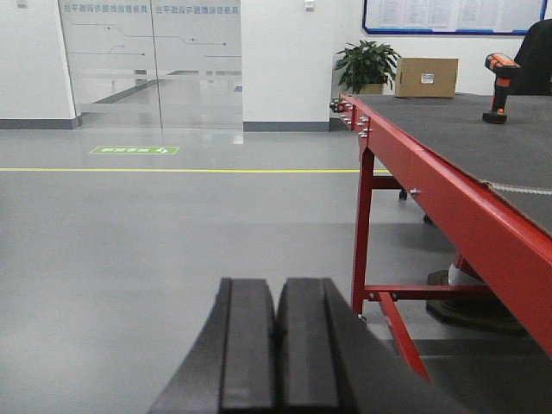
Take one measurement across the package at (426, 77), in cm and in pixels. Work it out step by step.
Real size ≈ 21.8 cm
Endpoints: (396, 77), (455, 77)
Apparent size = 455 − 396 = 59 px
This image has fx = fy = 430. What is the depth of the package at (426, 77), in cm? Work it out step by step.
Depth = focal length × real size ÷ apparent size = 430 × 21.8 ÷ 59 = 158.9 cm
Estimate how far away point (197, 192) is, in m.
2.808
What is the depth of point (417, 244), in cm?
215.2
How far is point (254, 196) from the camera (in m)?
2.744
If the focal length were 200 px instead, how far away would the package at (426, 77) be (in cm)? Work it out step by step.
Depth = focal length × real size ÷ apparent size = 200 × 21.8 ÷ 59 = 73.9 cm
